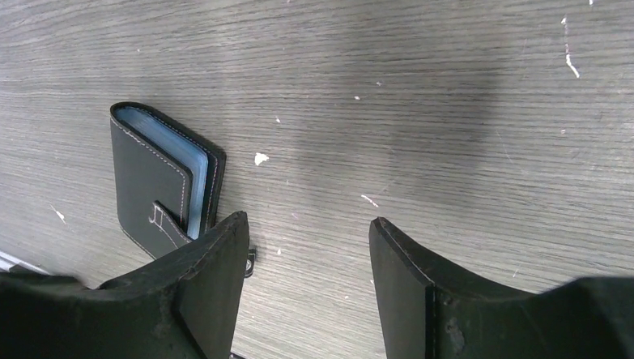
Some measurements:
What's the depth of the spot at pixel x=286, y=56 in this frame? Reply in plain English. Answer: Looks like 16.3 cm.
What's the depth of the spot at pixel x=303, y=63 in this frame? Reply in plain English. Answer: Looks like 16.1 cm.
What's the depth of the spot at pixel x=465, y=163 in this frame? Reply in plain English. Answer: Looks like 14.6 cm.
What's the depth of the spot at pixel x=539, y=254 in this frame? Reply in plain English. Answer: Looks like 14.7 cm.
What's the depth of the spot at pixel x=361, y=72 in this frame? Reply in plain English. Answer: Looks like 15.0 cm.
